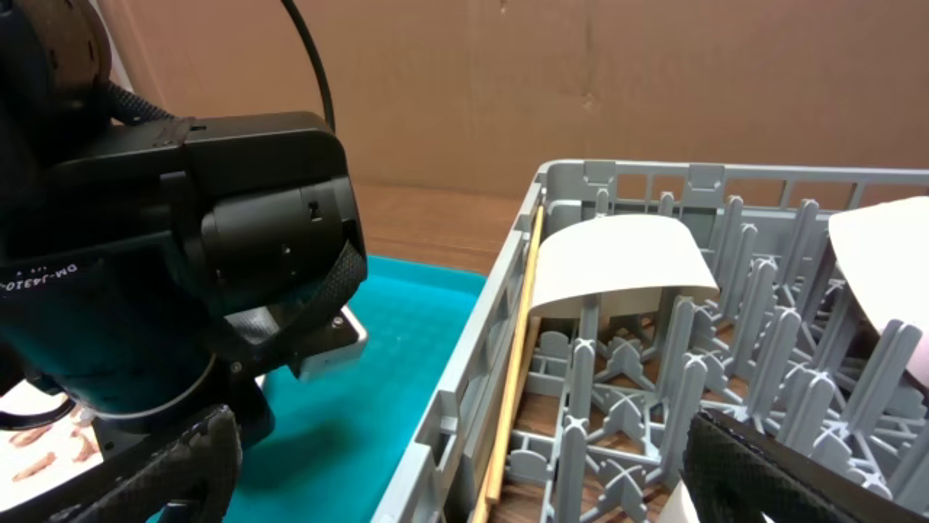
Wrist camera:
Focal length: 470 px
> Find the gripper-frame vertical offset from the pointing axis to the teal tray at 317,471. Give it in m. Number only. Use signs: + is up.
-0.167
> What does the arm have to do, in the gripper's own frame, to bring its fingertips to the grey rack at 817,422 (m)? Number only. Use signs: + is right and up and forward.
(+0.163, -0.085, +0.093)
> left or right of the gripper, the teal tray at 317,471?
left
